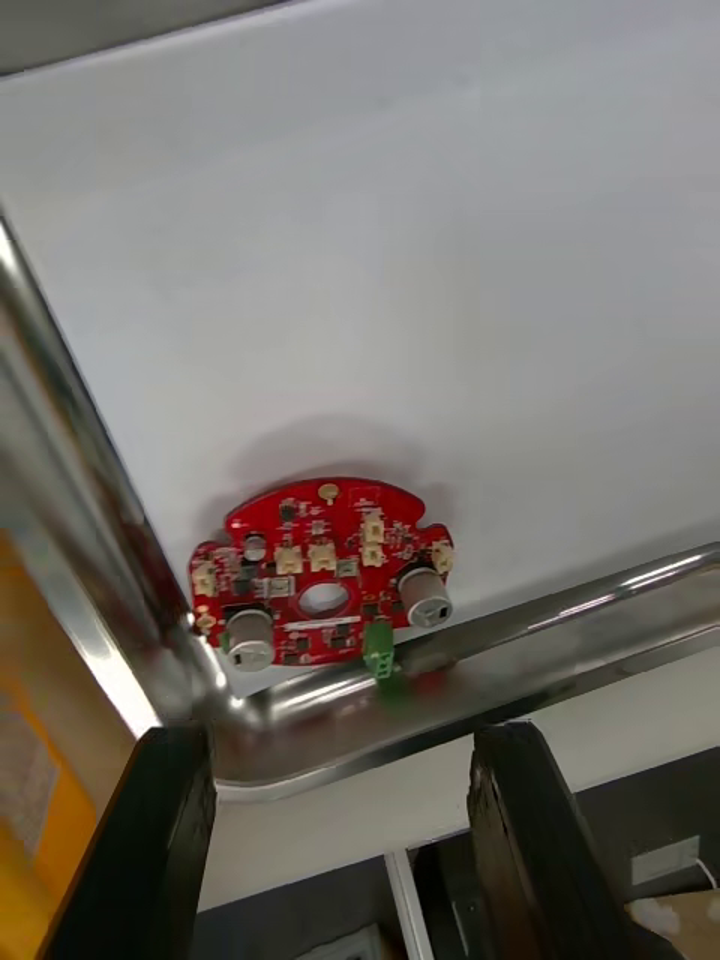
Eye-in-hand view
The location of the cylindrical metal component at (426, 597): how do I move the red circuit board at (363, 537) there, using the camera's left/right, up/down and forward/back?
=> Right 2.2 cm / down 2.1 cm / forward 0.7 cm.
Does the cylindrical metal component have a width above 3 cm? Yes or no?
=> No.
